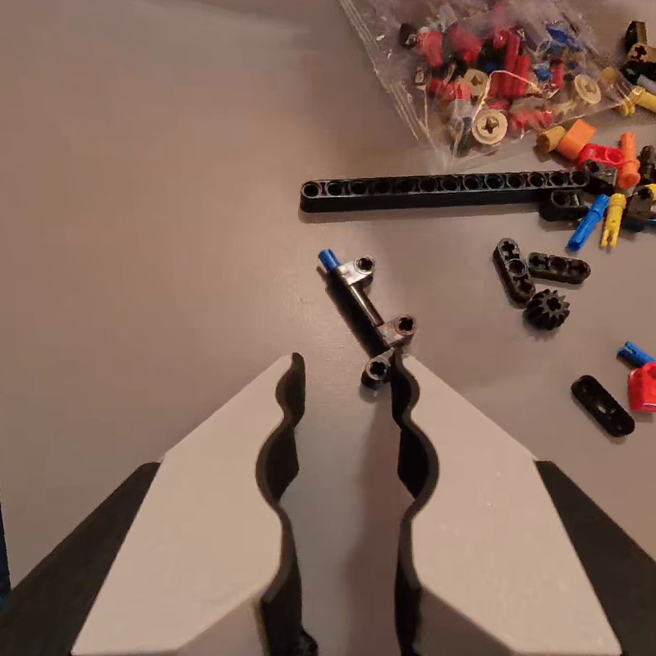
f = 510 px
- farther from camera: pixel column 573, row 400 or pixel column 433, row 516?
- pixel column 573, row 400
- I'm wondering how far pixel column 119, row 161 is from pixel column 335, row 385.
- 0.108 m
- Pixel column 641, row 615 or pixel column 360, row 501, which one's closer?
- pixel column 641, row 615
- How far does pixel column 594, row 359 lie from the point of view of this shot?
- 0.169 m
